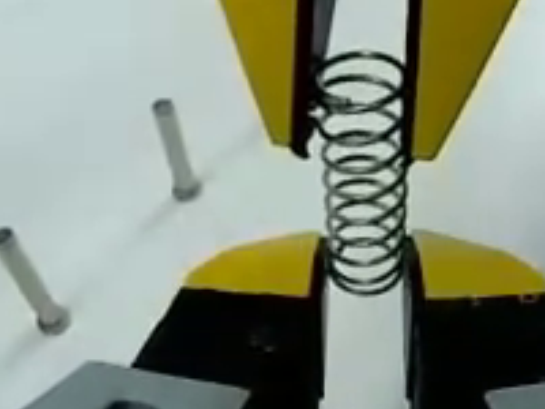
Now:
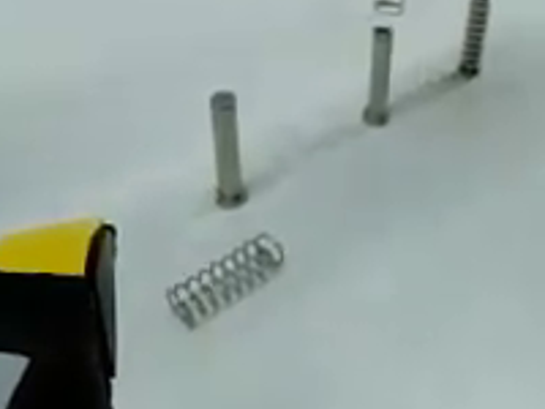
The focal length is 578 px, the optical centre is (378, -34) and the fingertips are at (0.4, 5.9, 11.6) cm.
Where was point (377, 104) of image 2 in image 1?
[183, 178]
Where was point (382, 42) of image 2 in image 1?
[168, 115]
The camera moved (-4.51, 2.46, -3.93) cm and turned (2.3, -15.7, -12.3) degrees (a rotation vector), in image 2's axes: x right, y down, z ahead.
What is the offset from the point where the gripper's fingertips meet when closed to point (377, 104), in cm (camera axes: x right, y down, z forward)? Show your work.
In image 1: (183, 178)
Lens distortion: too large to triangulate
Depth by eye ≈ 33.0 cm
Right of the camera ≈ -0.1 cm
Down from the camera ≈ 8.1 cm
From the fingertips = (right, down, depth) − fingertips = (-0.1, 8.1, 33.0) − (0.4, 5.9, 11.6) = (-0.5, 2.2, 21.4) cm
Is that point where the fingertips would close? no
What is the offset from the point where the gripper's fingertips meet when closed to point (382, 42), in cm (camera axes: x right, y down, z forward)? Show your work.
In image 1: (168, 115)
Lens distortion: too large to triangulate
Depth by eye ≈ 31.6 cm
Right of the camera = (x − centre x) × depth ÷ focal length = (382 − 378) × 31.6 ÷ 578 = 0.2 cm
Down from the camera = (y − centre y) × depth ÷ focal length = (42 − (-34)) × 31.6 ÷ 578 = 4.2 cm
From the fingertips = (right, down, depth) − fingertips = (0.2, 4.2, 31.6) − (0.4, 5.9, 11.6) = (-0.2, -1.7, 20.0) cm
Is that point where the fingertips would close? no
